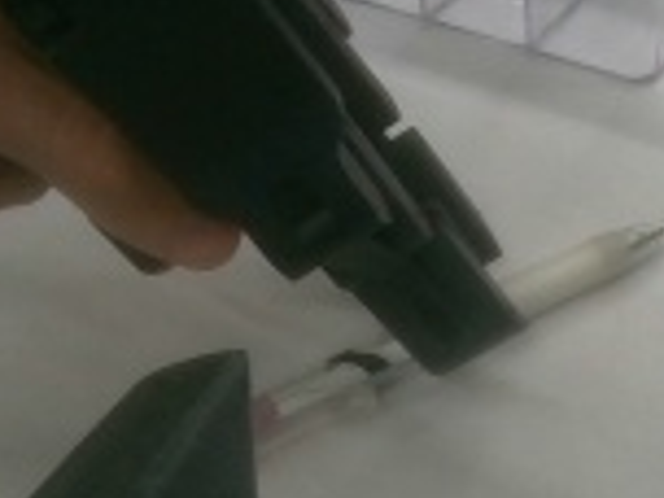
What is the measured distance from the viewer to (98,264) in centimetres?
27.3

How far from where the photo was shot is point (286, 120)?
0.497ft

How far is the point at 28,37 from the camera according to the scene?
5.62 inches

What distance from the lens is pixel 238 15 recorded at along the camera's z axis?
5.63 inches

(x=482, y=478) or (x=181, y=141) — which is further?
(x=482, y=478)

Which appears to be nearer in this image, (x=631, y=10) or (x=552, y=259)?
(x=552, y=259)

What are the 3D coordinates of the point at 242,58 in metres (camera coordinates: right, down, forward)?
(-0.012, -0.028, 0.146)

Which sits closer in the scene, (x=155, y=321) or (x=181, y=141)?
(x=181, y=141)

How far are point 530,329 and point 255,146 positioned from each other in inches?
4.13

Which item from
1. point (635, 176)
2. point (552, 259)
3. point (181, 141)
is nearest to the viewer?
point (181, 141)

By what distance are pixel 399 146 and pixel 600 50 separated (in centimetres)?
11.7

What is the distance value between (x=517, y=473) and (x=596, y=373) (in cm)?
3.4

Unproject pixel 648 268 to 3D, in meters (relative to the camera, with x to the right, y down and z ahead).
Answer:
(0.083, 0.005, 0.240)

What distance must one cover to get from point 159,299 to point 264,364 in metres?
0.040

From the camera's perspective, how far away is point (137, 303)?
25.9 centimetres

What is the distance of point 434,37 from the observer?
1.091ft

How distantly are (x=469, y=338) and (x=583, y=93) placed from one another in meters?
0.128

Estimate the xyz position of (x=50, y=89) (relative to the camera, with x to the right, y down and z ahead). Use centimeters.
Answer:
(-4.3, -2.5, 16.0)

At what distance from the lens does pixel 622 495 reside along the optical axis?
193 millimetres

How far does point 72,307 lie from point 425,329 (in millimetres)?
108

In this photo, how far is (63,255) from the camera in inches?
10.96

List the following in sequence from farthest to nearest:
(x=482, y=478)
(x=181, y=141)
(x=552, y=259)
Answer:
1. (x=552, y=259)
2. (x=482, y=478)
3. (x=181, y=141)

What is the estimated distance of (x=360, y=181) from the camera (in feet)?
0.522
